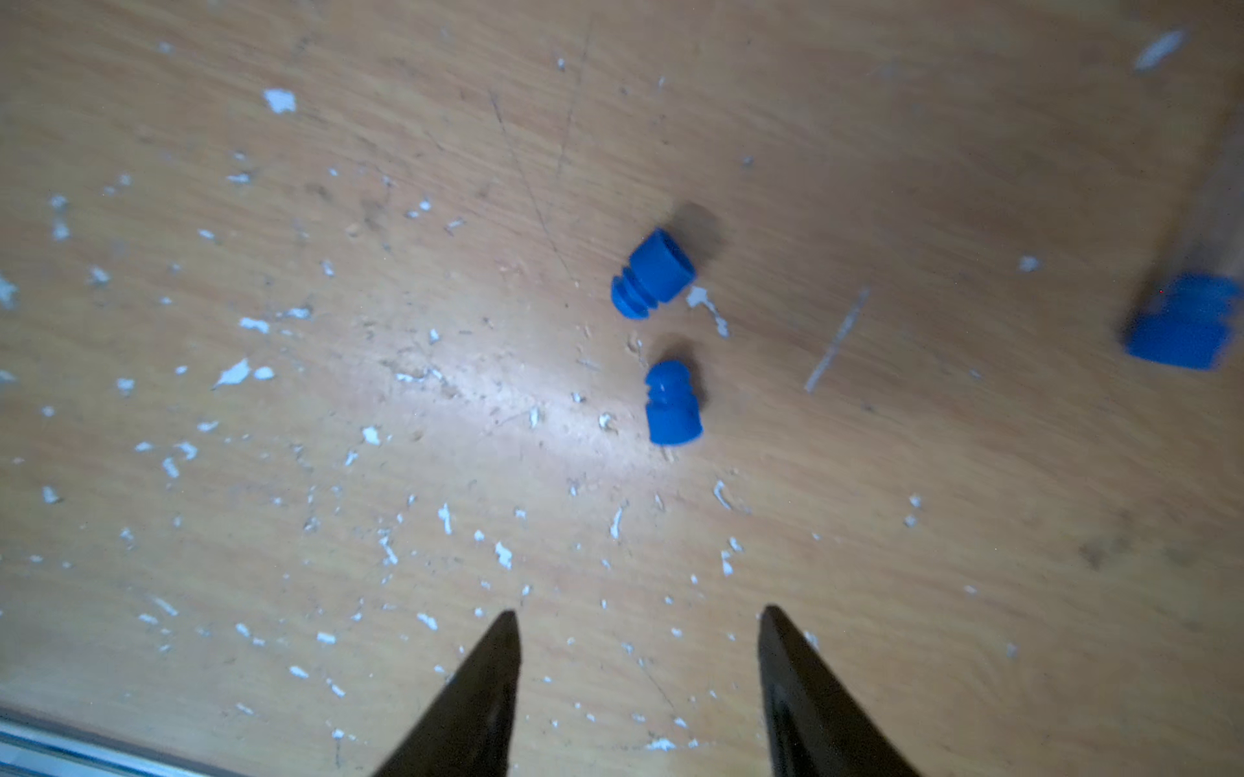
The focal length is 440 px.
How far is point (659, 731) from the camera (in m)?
0.192
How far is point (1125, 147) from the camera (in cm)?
10.0
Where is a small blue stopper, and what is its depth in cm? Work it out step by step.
Position in the image: (676, 427)
Edge pixels: (646, 406), (696, 399)
Apparent span = √((696 - 646)² + (406 - 399)²) = 50 px
Real span ≈ 1.4 cm
Depth = focal length · real span / apparent span = 440 · 1.4 / 50 = 12.3 cm
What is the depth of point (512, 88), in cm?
10.5
